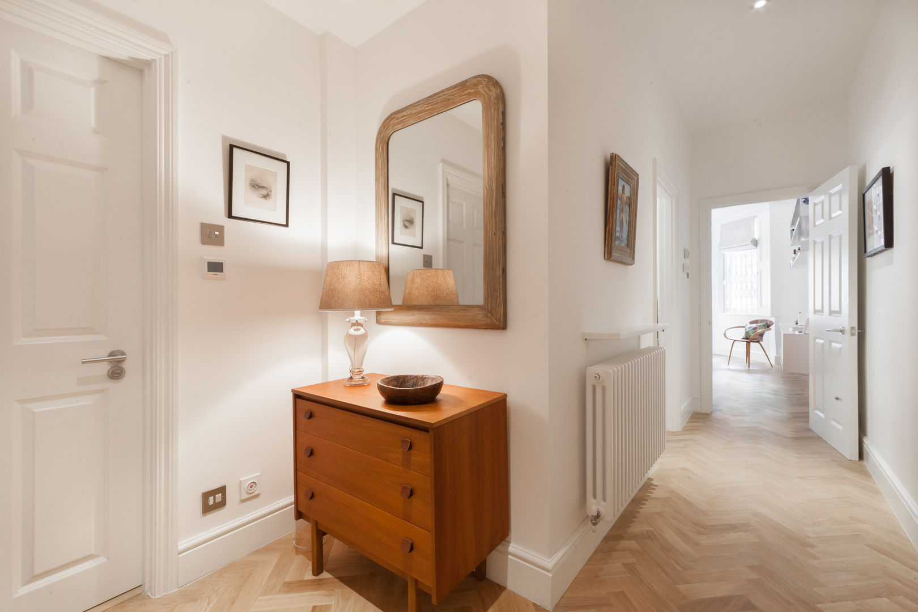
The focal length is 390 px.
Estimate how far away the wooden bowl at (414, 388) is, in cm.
148.7
